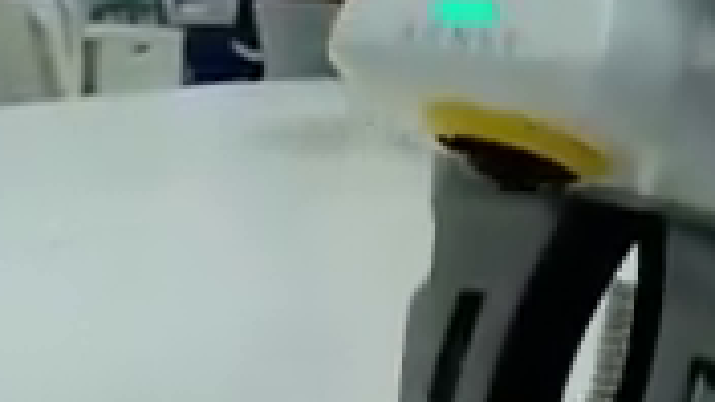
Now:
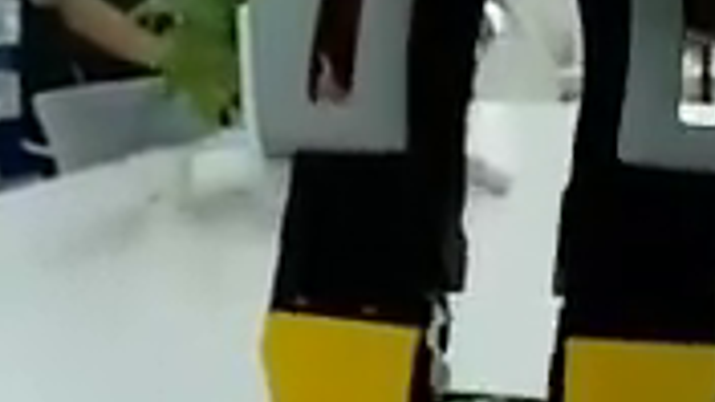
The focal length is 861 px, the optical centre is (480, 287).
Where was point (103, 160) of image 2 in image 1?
[314, 74]
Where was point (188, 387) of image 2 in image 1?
[386, 285]
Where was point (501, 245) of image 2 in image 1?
hidden
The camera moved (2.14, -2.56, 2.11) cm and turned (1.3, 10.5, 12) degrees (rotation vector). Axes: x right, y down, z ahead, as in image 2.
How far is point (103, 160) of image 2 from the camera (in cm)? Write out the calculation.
Match in image 1: (314, 74)
Lens distortion: too large to triangulate
Estimated depth ≈ 133.0 cm
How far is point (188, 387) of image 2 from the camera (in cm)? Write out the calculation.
Match in image 1: (386, 285)
Lens distortion: too large to triangulate
Estimated depth ≈ 46.7 cm
